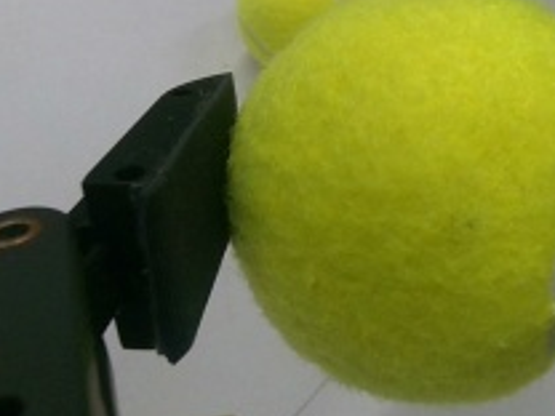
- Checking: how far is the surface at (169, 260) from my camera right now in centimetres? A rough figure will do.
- 8 cm.
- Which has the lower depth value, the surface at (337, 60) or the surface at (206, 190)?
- The surface at (337, 60).
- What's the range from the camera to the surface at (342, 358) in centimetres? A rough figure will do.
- 7 cm.
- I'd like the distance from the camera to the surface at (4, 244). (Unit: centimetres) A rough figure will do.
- 8 cm.
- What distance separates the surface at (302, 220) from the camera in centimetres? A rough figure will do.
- 7 cm.
